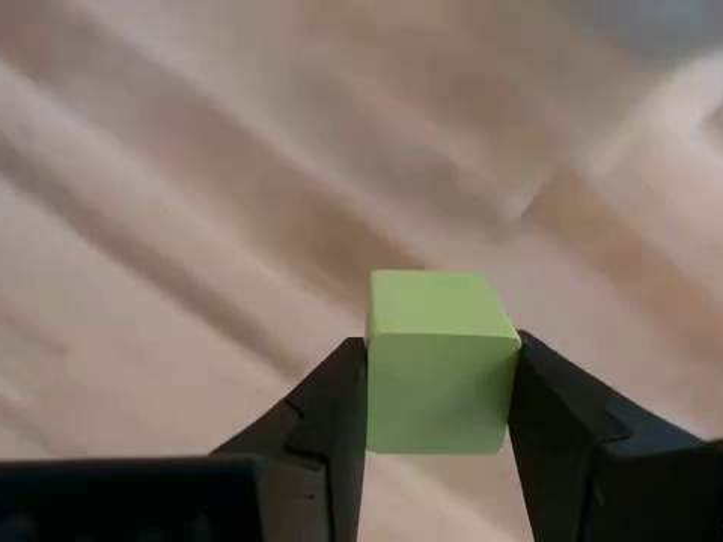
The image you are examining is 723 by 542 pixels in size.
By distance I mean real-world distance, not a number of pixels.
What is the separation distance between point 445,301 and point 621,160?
0.588 ft

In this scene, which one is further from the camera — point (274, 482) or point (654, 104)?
point (654, 104)

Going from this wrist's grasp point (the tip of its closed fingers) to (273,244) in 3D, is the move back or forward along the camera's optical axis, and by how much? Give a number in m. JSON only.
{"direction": "forward", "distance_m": 0.129}

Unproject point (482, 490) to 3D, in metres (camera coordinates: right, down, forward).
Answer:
(0.063, 0.114, 0.250)

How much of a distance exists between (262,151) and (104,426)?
0.516 ft

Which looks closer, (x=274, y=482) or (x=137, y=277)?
(x=274, y=482)

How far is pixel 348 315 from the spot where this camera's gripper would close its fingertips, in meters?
0.134

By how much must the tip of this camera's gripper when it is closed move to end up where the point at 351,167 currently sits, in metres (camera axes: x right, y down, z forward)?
(-0.020, -0.068, 0.125)

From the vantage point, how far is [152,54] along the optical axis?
22.8 centimetres

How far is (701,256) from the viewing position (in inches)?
9.37

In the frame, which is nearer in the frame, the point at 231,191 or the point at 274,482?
the point at 274,482

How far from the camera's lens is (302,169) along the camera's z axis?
9.20 inches

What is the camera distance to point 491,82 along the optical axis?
23.0 centimetres

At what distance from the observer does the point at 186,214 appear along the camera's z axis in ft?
0.774

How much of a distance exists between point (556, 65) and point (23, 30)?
0.811ft

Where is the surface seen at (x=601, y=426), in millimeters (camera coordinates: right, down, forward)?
(32, 21, 63)

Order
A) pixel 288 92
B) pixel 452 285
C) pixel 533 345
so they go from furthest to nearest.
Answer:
pixel 288 92 > pixel 452 285 > pixel 533 345

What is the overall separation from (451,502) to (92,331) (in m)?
0.199

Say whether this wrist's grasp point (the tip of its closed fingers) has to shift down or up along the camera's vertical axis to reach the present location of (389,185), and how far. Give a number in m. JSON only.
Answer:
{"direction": "up", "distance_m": 0.060}

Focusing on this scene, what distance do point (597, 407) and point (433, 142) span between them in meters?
0.183

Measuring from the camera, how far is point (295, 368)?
0.799ft

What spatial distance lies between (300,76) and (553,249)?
0.485ft

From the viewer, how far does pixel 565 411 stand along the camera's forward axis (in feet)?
0.228

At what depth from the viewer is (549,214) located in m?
0.236

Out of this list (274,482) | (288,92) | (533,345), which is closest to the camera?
(274,482)

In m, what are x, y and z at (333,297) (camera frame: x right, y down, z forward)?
(-0.013, 0.013, 0.240)

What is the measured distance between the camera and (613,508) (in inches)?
2.20
